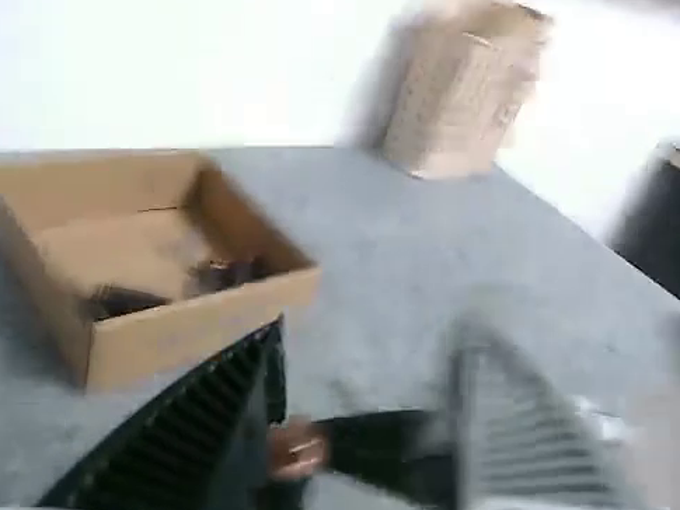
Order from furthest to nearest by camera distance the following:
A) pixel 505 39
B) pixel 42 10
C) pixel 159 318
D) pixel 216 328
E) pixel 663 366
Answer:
pixel 505 39
pixel 663 366
pixel 42 10
pixel 216 328
pixel 159 318

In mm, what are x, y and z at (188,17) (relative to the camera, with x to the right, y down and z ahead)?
(-120, -189, 494)

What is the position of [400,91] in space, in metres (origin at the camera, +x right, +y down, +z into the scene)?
(0.063, -0.170, 0.659)

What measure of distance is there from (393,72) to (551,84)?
0.819 ft

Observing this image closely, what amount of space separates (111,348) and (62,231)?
0.127 metres

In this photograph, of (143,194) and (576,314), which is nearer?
(143,194)

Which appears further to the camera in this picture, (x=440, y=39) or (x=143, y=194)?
(x=440, y=39)

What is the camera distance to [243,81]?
0.557 m

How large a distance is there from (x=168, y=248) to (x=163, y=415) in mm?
334

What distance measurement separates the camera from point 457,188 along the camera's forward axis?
24.83 inches

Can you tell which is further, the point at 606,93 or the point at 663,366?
the point at 606,93

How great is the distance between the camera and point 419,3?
0.611 m

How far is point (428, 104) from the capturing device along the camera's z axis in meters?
0.621

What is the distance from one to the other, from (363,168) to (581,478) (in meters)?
0.529

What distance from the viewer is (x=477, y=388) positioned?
0.344 ft

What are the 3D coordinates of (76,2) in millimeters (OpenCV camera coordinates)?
(-188, -180, 440)

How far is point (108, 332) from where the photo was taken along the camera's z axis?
0.302 meters

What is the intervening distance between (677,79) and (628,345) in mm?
613

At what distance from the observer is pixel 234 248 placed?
445 millimetres

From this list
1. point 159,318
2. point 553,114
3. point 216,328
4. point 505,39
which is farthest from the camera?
point 553,114

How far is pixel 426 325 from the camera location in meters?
0.447

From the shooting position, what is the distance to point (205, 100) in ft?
1.792

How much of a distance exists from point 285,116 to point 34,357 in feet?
1.163
